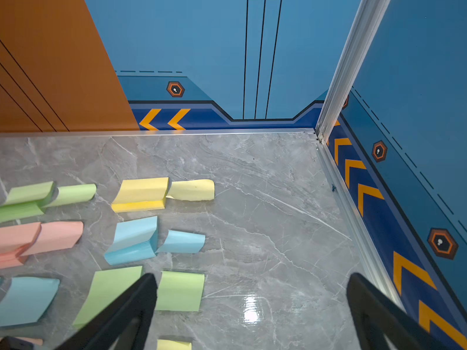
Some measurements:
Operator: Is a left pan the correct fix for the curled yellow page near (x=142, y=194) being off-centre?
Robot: yes
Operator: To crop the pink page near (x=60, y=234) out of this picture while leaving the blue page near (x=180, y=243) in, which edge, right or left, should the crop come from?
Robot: left
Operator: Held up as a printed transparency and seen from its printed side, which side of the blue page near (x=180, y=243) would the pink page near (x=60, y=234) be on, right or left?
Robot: left
